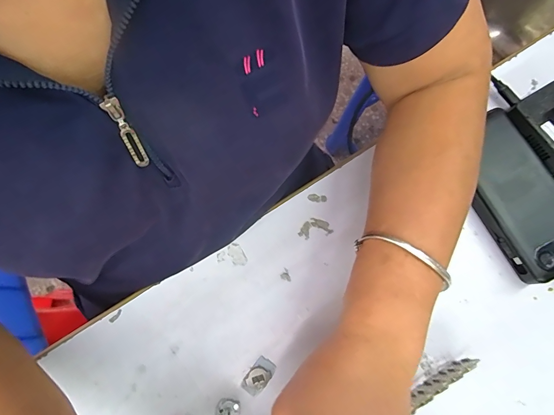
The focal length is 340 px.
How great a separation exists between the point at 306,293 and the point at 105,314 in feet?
0.60

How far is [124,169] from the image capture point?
210mm

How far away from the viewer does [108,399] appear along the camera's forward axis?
11.38 inches

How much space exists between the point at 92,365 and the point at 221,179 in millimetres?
209

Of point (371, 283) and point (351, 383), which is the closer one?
point (351, 383)

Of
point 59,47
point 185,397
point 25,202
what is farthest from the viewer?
point 185,397

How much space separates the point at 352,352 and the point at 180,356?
16.7 cm

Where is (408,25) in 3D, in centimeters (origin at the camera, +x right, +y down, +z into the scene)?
(7.7, -10.6, 19.6)

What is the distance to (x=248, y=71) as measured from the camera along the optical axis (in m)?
0.19

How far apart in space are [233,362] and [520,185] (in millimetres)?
301

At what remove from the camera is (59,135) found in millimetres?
182

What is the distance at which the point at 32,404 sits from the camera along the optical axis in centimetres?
21.4

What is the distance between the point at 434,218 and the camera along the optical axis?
218 millimetres

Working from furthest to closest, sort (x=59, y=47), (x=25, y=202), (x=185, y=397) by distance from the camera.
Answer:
(x=185, y=397)
(x=25, y=202)
(x=59, y=47)

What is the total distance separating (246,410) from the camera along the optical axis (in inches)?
11.04

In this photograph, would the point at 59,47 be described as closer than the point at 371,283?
Yes

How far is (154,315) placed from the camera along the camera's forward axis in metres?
0.30

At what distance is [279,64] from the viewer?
0.636 ft

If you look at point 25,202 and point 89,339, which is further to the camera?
point 89,339

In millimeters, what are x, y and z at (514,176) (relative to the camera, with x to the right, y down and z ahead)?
(217, -29, 305)

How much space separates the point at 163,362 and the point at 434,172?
267 millimetres

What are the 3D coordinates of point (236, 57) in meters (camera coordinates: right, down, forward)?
(-0.022, -0.081, 0.183)

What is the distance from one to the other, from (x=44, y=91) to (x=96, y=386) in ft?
0.81
